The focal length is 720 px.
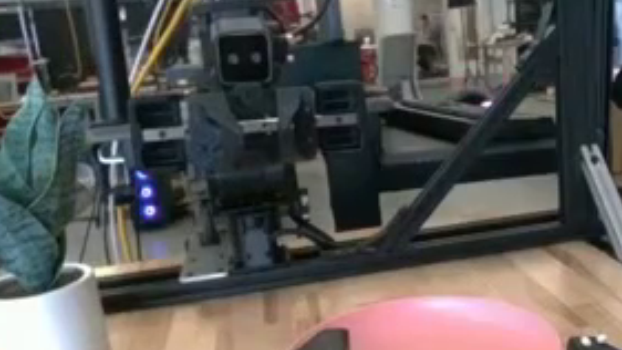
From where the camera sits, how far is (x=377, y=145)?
98.7cm

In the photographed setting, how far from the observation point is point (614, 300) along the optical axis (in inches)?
22.90

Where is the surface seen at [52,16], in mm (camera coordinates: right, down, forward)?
(-1336, -815, 4032)

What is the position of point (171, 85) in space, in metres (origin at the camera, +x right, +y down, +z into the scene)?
(-0.109, -0.070, 0.601)

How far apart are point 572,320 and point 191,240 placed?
17.00 inches

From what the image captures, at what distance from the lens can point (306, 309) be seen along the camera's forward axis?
65.9 cm

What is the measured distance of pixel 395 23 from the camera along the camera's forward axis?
4075mm

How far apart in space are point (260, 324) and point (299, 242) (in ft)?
0.508

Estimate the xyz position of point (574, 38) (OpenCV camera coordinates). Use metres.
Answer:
(0.269, -0.139, 0.718)

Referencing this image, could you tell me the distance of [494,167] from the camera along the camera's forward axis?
84.2cm

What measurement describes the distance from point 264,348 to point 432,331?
0.455 ft

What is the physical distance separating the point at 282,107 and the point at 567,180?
339 millimetres

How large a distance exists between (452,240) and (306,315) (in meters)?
0.187

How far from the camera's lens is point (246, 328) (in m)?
0.632

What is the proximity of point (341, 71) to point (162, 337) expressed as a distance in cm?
27.7

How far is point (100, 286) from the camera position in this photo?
751mm

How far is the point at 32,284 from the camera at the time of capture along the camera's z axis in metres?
0.602

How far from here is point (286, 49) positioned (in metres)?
0.586
